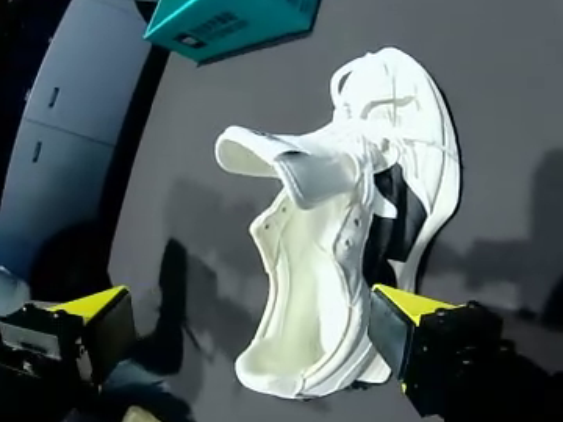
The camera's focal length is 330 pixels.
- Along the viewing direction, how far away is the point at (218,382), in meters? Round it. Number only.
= 0.42
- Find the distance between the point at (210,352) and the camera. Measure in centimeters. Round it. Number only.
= 44
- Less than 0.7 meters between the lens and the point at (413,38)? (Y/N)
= Y
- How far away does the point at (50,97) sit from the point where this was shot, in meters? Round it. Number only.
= 1.87
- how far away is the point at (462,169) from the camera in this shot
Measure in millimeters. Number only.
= 238
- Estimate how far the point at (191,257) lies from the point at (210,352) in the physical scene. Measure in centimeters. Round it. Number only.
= 16
